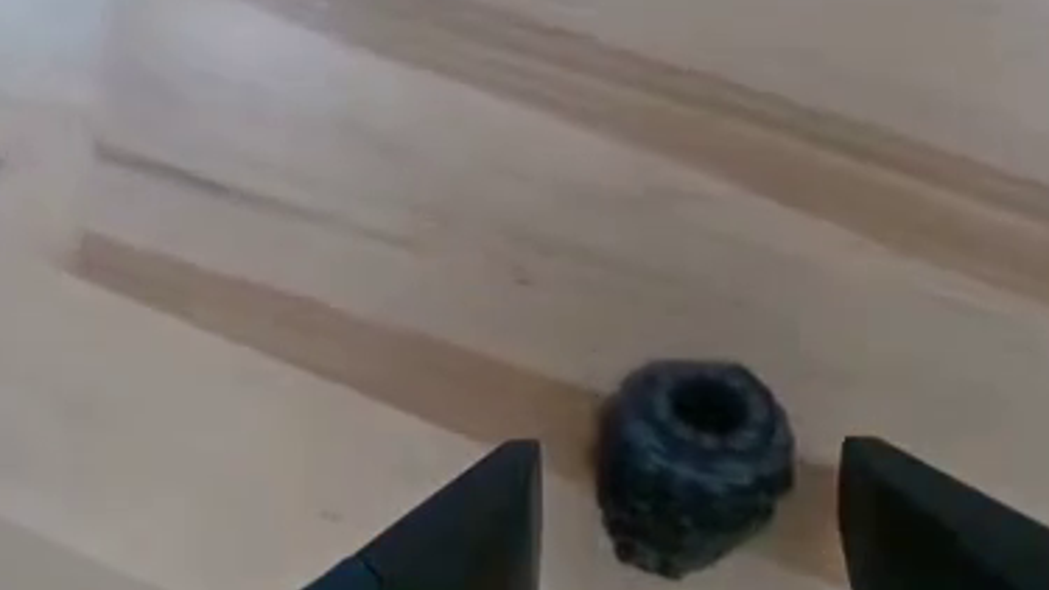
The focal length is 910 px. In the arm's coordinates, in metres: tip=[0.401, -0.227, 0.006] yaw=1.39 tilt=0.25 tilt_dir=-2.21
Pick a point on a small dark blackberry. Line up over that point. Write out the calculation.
Small dark blackberry: pixel (695, 434)
Spot straight below the gripper: (700, 477)
Offset right in the image ≈ 0.000 m
Offset up in the image ≈ 0.007 m
Image right, in the arm's axes = (cos(yaw), sin(yaw)) = (cos(1.39), sin(1.39)) = (0.180, 0.984)
Image up, in the arm's axes = (-sin(yaw), cos(yaw)) = (-0.984, 0.180)
Move = offset right × image right + offset up × image up = 0.000 × (0.180, 0.984) + 0.007 × (-0.984, 0.180) = (-0.007, 0.001) m
New position = tip + move = (0.401, -0.227) + (-0.007, 0.001) = (0.394, -0.226) m
Distance to move = √((-0.007)² + 0.001²) = 0.007 m
Lined up already (within 0.02 m)? 0.007 < 0.02, so yes
